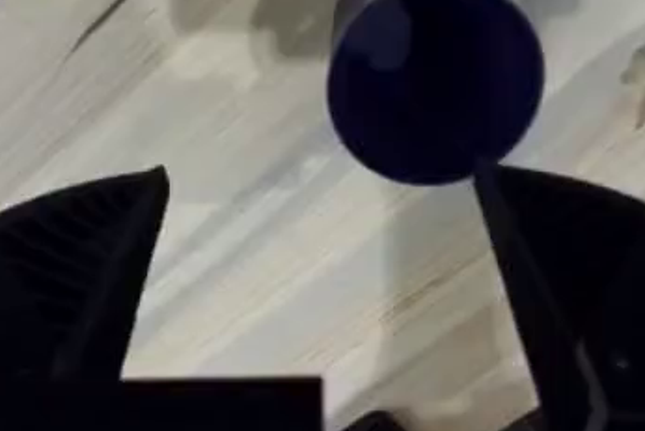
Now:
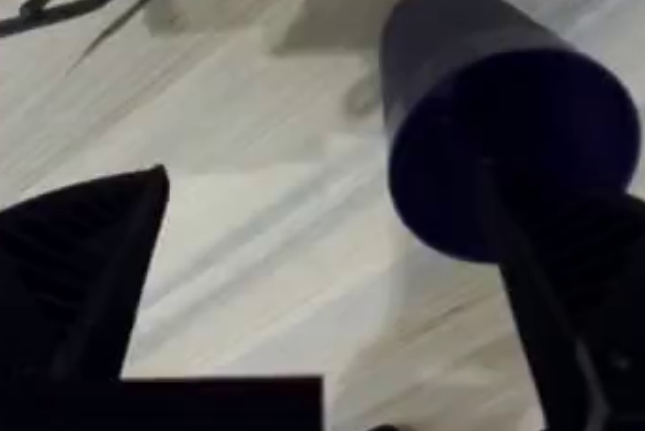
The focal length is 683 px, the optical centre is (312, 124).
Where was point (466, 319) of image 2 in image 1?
[445, 294]
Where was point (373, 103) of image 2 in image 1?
hidden
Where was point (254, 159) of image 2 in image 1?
[230, 141]
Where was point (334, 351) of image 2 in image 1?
[321, 334]
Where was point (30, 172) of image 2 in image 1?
[28, 163]
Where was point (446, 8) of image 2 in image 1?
out of view
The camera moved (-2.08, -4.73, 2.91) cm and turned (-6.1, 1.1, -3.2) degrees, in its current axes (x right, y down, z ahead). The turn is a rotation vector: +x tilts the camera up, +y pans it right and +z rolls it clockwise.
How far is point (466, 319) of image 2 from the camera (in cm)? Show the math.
Match in image 1: (445, 294)
Lens distortion: small
Without the rotation = (445, 294) rotated by (6.1, -1.1, 3.2) degrees = (421, 225)
Parallax in y = 225 - 319 = -94 px
Pixels from centre = 225 - 124 = 101 px
Depth = (focal length * move down - pixels from centre * move ahead) / parallax = (683 * (-4.73) - 101 * 2.91) / (-94) = (-3230.59 - 293.91) / (-94) = -3524.5 / (-94) = 37.5 cm
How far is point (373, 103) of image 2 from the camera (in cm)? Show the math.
Match in image 1: hidden, so can't triangulate
Depth ~ 30.8 cm
